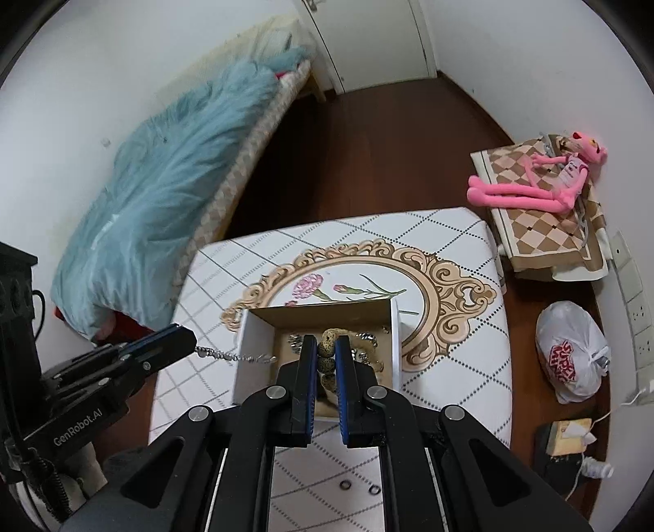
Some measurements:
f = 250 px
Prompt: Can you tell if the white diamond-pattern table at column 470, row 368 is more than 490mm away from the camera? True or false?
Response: False

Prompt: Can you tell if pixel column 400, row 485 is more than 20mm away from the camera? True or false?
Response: True

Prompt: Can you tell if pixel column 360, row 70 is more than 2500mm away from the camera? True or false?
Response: False

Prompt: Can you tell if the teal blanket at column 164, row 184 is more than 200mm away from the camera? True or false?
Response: True

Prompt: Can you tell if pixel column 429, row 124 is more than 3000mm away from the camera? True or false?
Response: False

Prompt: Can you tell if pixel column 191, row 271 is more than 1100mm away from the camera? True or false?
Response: False

